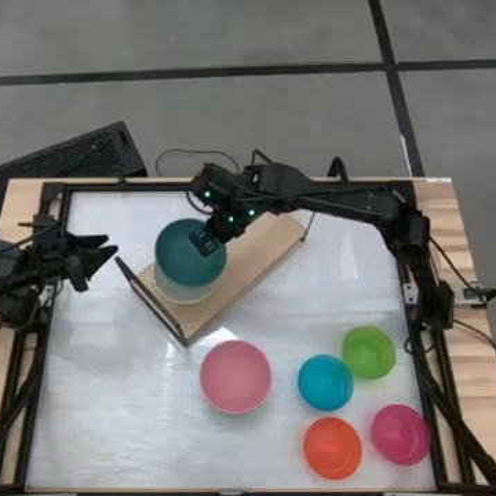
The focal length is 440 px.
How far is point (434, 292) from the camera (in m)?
0.86
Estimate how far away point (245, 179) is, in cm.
73.7
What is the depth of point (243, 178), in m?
0.75
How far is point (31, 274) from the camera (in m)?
0.72
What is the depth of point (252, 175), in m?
0.75
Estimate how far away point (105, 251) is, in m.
0.76
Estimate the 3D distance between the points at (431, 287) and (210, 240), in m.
0.44
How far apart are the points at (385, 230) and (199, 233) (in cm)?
32.5
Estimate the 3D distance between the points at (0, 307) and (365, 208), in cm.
72.2
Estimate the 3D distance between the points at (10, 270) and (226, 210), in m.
0.38
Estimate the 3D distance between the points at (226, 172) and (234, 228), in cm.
13.3
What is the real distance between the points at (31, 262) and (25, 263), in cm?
0.9
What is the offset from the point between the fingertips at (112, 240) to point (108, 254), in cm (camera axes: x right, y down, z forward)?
0.1, 2.5, -3.4
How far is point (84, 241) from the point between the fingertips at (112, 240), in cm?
5.2
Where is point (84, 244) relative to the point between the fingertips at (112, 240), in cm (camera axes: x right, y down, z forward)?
-5.2, 0.7, 0.6
